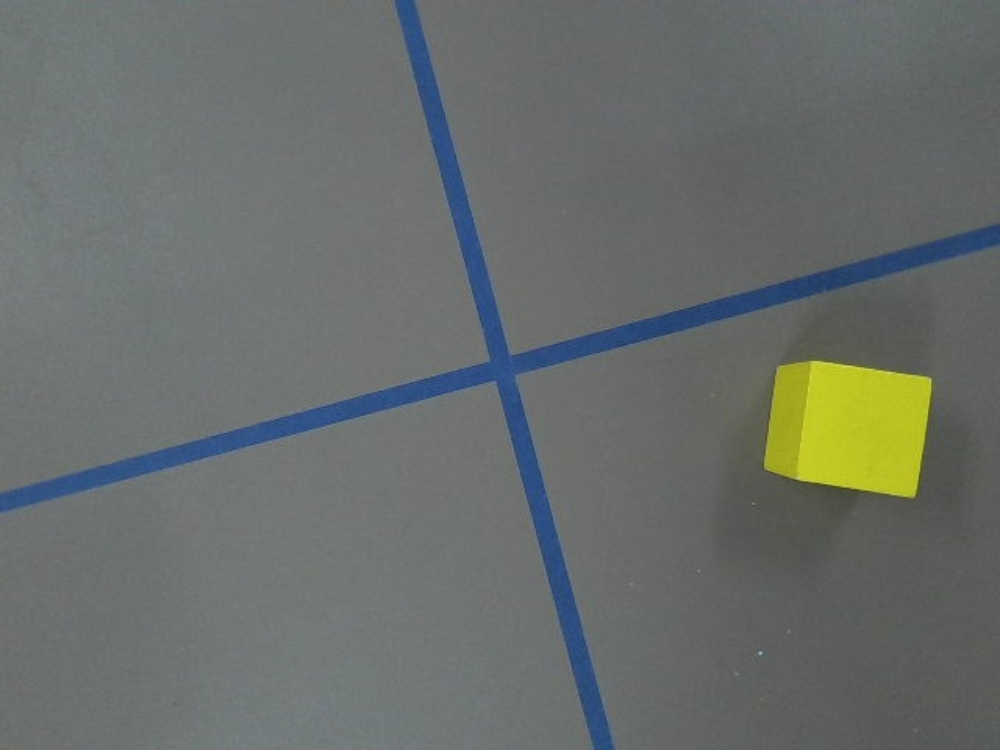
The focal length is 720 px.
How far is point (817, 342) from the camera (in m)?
0.35
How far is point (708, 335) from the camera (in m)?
0.35
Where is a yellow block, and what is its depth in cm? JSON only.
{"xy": [849, 425], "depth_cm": 30.0}
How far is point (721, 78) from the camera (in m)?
0.35
